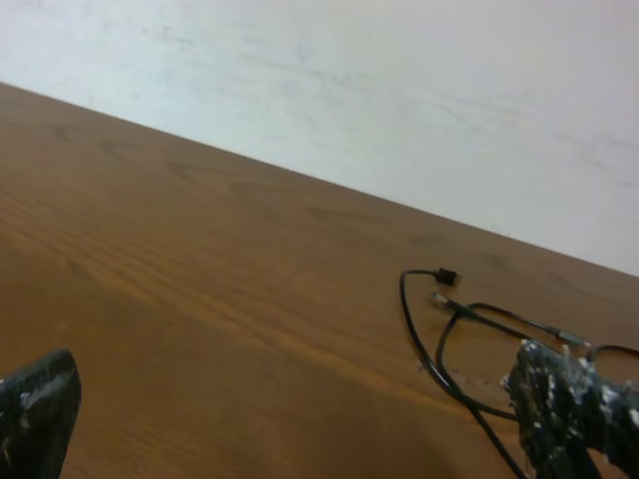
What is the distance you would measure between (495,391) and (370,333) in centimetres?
10.4

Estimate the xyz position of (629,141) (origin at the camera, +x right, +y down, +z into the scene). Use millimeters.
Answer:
(335, -107, 493)

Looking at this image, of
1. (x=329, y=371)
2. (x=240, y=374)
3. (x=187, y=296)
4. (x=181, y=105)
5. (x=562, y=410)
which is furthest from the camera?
(x=181, y=105)

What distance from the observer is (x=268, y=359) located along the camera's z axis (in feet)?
1.040

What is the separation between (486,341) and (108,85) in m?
0.614

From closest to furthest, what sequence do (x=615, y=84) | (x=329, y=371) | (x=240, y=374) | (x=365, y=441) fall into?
(x=365, y=441) → (x=240, y=374) → (x=329, y=371) → (x=615, y=84)

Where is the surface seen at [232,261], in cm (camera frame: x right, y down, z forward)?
(-8.4, 2.1, 40.8)

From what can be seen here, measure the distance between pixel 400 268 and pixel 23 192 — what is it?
40.6 cm

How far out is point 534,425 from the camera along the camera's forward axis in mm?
88

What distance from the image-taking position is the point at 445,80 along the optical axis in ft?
1.666

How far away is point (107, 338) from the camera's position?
0.979ft

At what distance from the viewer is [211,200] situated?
1.643ft

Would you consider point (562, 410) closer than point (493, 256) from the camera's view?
Yes

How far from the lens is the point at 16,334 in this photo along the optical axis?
0.282m

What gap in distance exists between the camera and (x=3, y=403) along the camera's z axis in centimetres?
6.7

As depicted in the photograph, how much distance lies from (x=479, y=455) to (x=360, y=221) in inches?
11.69

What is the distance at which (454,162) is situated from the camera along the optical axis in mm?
545

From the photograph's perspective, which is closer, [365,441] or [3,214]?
[365,441]

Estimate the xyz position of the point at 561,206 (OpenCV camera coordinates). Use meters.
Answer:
(0.287, -0.039, 0.537)

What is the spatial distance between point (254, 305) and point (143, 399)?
0.404ft

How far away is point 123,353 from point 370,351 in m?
0.187

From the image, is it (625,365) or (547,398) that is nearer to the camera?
(547,398)

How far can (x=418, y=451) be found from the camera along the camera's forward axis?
0.282 metres
